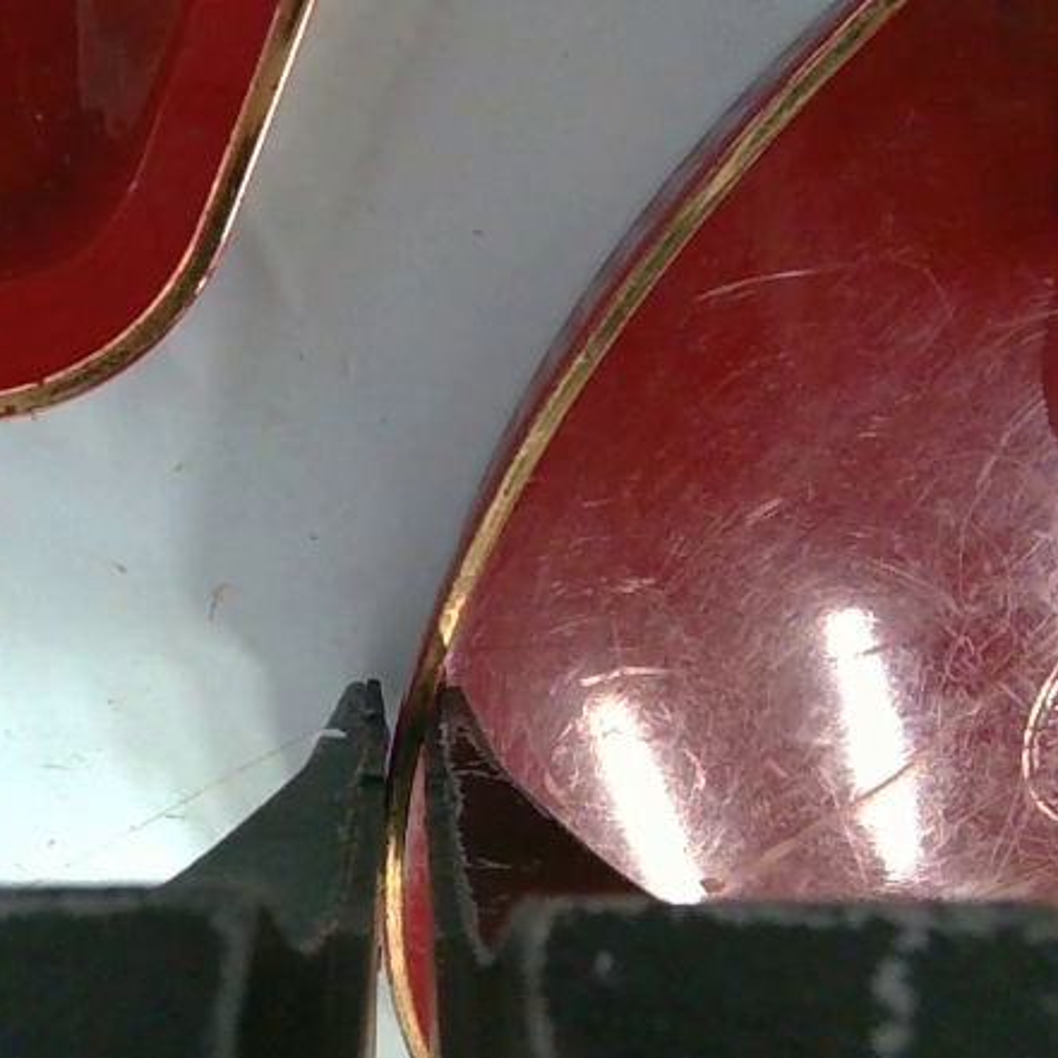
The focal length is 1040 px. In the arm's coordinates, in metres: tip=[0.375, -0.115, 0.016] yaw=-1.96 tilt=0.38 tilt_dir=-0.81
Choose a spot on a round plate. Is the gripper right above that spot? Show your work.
Round plate: at (836, 648)
Where the gripper would land: (406, 692)
Offset right in the picture ≈ 0.068 m
Offset up in the picture ≈ 0.000 m
Picture right, in the arm's axes = (cos(yaw), sin(yaw)) = (cos(-1.96), sin(-1.96)) = (-0.379, -0.925)
Picture up, in the arm's axes = (-sin(yaw), cos(yaw)) = (0.925, -0.379)
Move = offset right * picture right + offset up * picture up = 0.068 * (-0.379, -0.925) + 0.000 * (0.925, -0.379) = (-0.026, -0.063) m
Target = tip + move = (0.375, -0.115) + (-0.026, -0.063) = (0.349, -0.178) m
Distance to move = sqrt((-0.026)^2 + (-0.063)^2) = 0.068 m
Lined up (within 0.02 m)? 0.068 >= 0.02, so no
